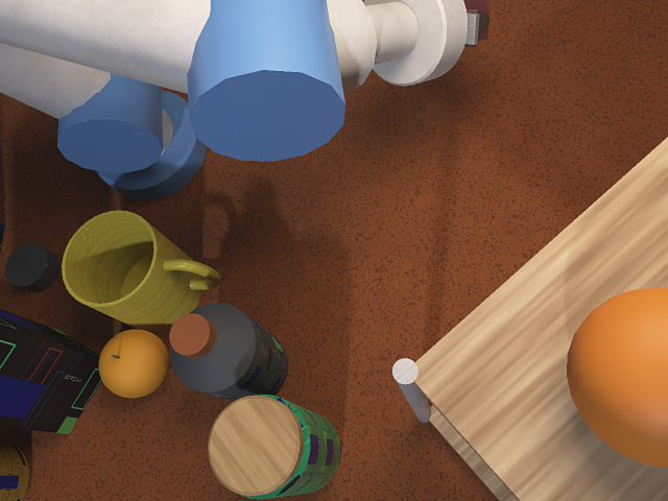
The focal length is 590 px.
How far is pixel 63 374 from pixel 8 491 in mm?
115

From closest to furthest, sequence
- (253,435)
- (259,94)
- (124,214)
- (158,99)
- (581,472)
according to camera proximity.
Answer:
(581,472) → (259,94) → (253,435) → (124,214) → (158,99)

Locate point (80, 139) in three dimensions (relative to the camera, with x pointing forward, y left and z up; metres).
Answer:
(0.533, 0.227, 0.100)

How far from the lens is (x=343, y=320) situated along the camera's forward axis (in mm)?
553

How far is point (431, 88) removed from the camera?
0.623 metres

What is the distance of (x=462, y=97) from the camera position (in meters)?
0.612

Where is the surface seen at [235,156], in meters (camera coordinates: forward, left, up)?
(0.382, 0.063, 0.061)

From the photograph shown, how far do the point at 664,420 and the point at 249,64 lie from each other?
9.72 inches

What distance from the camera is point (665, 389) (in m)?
0.210

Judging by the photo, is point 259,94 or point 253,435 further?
point 253,435

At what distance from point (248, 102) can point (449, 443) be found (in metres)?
0.319

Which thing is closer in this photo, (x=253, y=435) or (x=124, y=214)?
(x=253, y=435)

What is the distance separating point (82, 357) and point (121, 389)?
0.049 m

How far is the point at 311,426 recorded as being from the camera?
0.414 meters

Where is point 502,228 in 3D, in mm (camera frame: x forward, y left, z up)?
(556, -158, 21)

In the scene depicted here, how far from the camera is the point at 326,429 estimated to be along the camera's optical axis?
0.467 m

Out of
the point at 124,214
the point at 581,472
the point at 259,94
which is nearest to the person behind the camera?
the point at 581,472

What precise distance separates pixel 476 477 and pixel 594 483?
0.241 meters

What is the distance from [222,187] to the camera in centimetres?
62.6

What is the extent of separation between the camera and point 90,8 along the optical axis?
33.4cm

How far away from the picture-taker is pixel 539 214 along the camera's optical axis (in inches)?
21.82

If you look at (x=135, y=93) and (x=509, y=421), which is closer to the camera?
(x=509, y=421)

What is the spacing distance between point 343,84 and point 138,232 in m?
0.269
